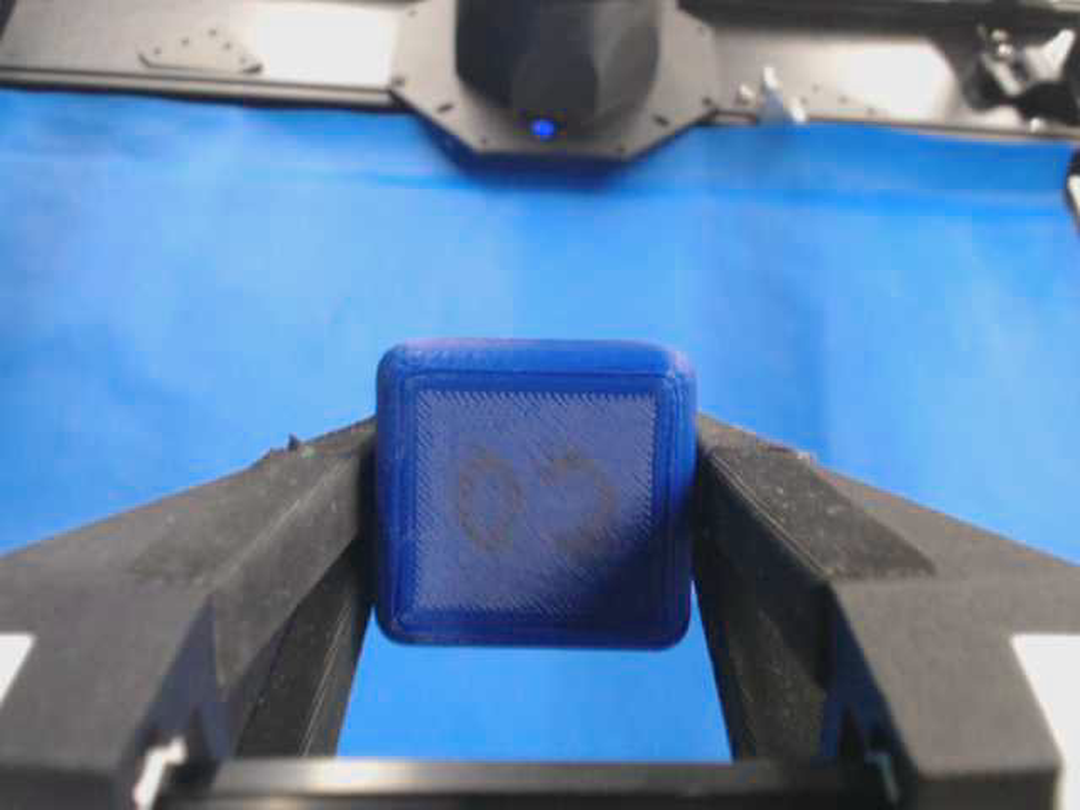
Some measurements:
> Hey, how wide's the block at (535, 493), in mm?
41 millimeters
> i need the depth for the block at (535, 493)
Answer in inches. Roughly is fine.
6 inches.
